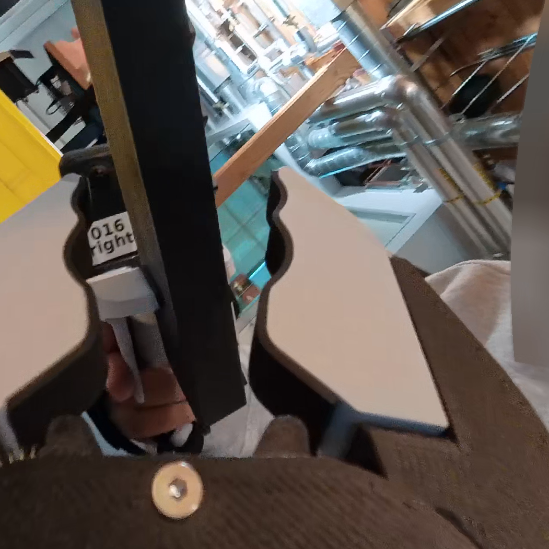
In this image, the depth of point (304, 14) is roughly 267.9 centimetres.
From where the picture was taken, the long black USB hub at (150, 109) is about 9.9 centimetres away.
In the real scene, the long black USB hub at (150, 109) and point (413, 393) are separated by 8.3 centimetres, point to point.
The 3D distance between point (304, 14) and point (153, 526) comes to 317.8 centimetres.
The scene depth at point (344, 352) is 7.9 centimetres.
Point (240, 21) lies at a distance from point (185, 315) of about 519.0 centimetres.
